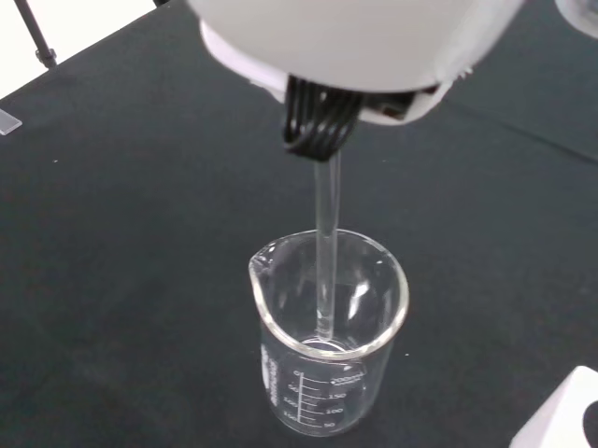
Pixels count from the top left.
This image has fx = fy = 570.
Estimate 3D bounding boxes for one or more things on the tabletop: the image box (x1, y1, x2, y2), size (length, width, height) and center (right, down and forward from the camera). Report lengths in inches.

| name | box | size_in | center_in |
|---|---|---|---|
| clear glass beaker | [249, 231, 408, 437] | [2.7, 2.6, 3.8] | [0.5, 2.3, 11.4] |

